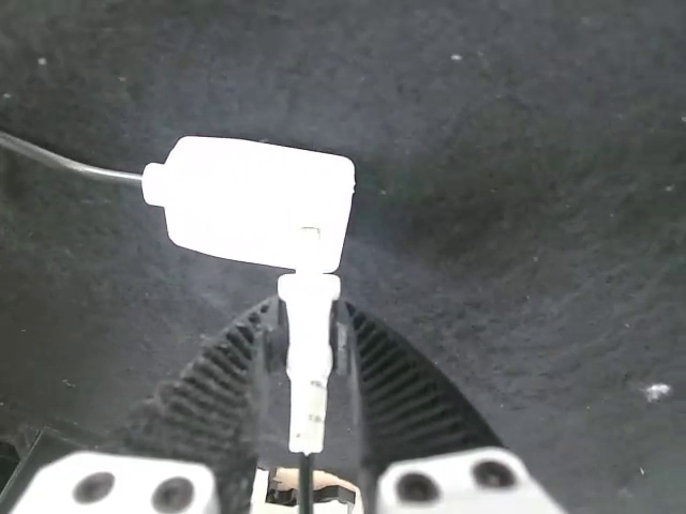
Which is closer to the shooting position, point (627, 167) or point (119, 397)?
point (627, 167)

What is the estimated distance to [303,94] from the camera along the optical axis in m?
0.123

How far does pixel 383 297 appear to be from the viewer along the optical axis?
16.6cm

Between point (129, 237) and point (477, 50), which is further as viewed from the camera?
point (129, 237)

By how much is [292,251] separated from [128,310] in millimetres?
83

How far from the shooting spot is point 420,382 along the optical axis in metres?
0.099

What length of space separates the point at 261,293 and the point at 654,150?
0.124 m

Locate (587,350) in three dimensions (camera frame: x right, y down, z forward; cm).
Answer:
(8.9, 3.6, 17.4)

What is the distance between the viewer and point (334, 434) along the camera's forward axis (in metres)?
0.227

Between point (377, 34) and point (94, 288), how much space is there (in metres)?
0.133

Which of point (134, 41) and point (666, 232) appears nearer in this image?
point (134, 41)

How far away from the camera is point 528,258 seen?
150mm

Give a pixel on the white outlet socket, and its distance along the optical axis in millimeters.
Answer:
[252, 202], 130 millimeters

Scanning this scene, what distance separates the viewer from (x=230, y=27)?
0.374 feet

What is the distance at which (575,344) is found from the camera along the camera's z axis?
0.172m

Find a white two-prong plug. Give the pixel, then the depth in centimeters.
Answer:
(309, 369), 12.3 centimeters

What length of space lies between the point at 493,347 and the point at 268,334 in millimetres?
96

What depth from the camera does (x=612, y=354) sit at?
0.570ft

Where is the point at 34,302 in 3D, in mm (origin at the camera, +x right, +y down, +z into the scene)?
(-114, 20, 185)
